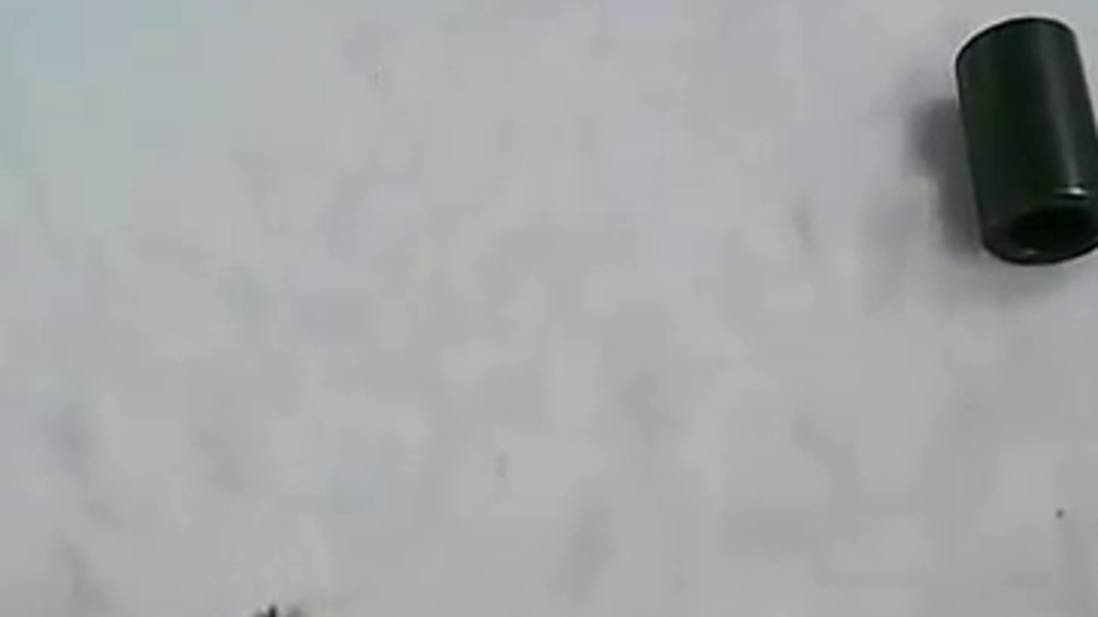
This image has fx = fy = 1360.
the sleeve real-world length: 0.038 metres
